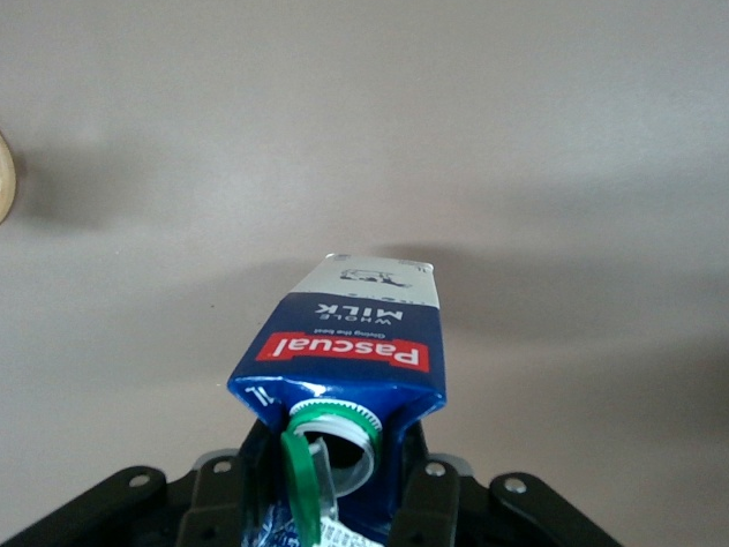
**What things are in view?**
I can see a Pascual whole milk carton, black gripper jaws, a plain pale surface and the edge of a round, light tan object at the left.

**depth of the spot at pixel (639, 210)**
39.5 centimetres

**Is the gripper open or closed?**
The gripper is partly open, with its jaws on either side of a milk carton.

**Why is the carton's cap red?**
The cap isn't red; it's green.

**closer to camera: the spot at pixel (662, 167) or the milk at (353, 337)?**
the milk at (353, 337)

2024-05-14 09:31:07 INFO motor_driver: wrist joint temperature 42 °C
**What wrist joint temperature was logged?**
The logged wrist joint temperature was 42 °C.

